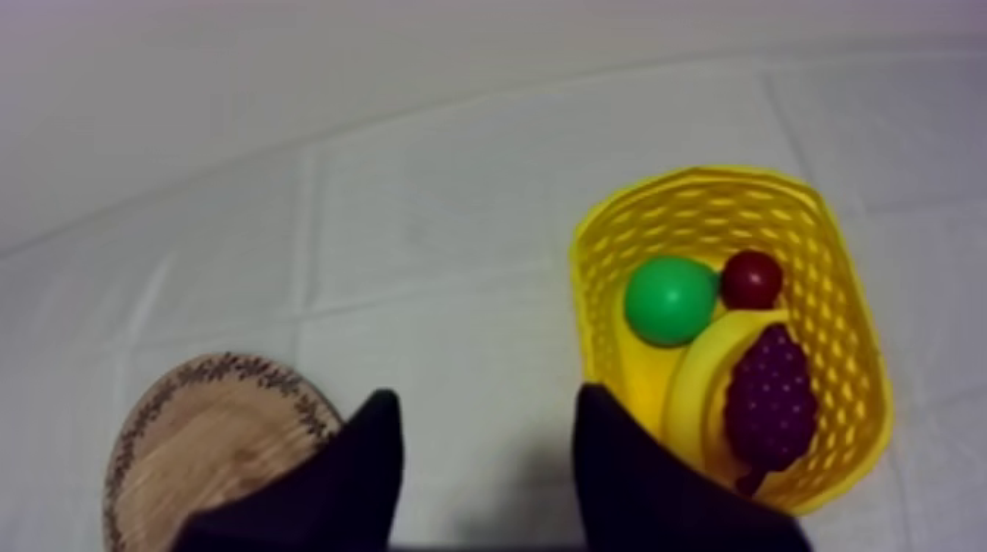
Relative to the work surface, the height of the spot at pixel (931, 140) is 0.0 centimetres.
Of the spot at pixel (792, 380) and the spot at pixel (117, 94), the spot at pixel (792, 380) is lower.
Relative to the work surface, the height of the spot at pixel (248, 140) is 2.3 centimetres.
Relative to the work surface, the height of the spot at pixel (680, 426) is 3.0 centimetres.
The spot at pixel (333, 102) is 3.7 centimetres above the work surface.
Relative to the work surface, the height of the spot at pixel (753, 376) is 4.4 centimetres.
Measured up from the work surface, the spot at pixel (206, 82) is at 11.4 centimetres.
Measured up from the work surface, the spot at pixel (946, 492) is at 0.0 centimetres.
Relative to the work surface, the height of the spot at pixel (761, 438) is 5.9 centimetres.
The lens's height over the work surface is 41.0 centimetres.
